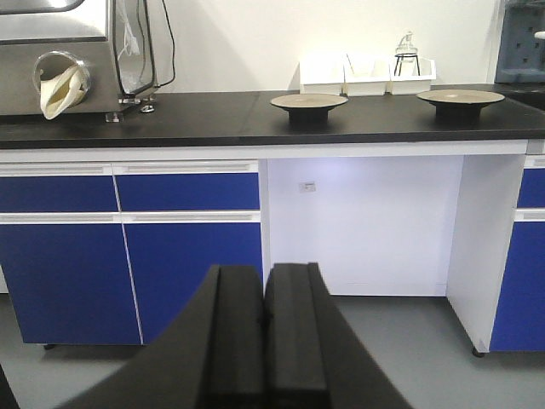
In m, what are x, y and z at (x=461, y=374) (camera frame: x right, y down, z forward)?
(0.599, 0.565, 1.274)

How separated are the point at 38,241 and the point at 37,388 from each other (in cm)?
45.4

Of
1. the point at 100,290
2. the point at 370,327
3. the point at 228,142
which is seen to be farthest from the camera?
the point at 370,327

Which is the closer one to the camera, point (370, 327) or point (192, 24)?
point (370, 327)

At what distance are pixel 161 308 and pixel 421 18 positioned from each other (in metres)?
1.398

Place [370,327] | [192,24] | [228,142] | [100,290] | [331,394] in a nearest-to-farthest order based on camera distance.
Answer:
[331,394], [228,142], [100,290], [370,327], [192,24]

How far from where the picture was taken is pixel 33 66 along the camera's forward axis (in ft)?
3.893

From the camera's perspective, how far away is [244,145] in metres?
1.062

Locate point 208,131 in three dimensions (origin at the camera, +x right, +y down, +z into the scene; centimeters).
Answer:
(-14.3, -14.7, 111.7)

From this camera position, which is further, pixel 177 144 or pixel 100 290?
pixel 100 290

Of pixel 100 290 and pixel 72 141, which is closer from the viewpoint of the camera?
pixel 72 141

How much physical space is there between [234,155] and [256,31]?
795 millimetres

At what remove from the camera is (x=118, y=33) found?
1355mm

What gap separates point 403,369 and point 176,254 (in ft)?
2.550

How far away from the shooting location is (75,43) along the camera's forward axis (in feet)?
3.836

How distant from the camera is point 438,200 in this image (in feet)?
4.837

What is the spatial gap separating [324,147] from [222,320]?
0.989 m

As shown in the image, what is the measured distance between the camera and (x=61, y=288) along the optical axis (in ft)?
4.185

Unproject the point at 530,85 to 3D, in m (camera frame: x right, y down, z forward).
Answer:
(0.970, -0.365, 1.524)

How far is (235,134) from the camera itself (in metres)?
1.075

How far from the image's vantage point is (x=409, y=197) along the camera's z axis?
1.477 metres

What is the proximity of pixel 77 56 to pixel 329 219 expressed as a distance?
0.967 metres

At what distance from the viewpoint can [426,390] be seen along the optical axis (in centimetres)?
122.4
